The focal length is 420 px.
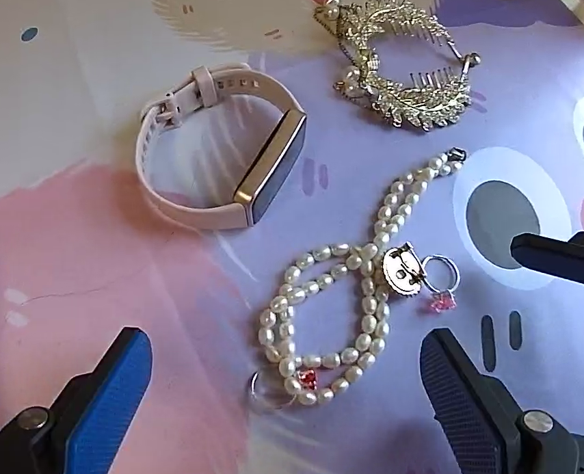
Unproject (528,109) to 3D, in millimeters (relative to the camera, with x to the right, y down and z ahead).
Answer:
(125, -66, 190)

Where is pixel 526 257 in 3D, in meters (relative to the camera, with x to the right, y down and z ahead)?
(0.086, 0.008, 0.138)

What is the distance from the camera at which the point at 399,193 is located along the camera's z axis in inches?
6.51

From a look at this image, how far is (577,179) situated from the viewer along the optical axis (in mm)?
181

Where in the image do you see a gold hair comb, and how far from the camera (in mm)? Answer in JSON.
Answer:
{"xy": [398, 62], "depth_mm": 189}

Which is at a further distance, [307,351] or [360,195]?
[360,195]

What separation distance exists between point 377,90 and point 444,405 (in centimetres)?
13.0

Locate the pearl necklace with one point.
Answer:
[337, 302]

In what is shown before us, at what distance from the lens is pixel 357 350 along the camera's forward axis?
14.4cm

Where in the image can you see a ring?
[441, 275]

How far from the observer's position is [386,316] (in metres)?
0.149

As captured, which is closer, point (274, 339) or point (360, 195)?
point (274, 339)

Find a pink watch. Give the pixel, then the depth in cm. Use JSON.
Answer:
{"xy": [215, 157], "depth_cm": 16.5}

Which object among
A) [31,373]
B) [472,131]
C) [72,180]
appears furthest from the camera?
[472,131]

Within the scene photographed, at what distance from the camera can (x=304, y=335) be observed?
14.7cm

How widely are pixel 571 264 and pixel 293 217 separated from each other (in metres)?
0.105

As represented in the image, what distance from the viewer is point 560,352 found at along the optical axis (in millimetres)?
153

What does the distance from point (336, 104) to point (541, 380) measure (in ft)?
0.491

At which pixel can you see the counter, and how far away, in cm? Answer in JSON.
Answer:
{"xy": [78, 48], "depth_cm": 17.8}

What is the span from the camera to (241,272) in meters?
0.152

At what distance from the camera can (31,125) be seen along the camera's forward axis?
0.533 ft
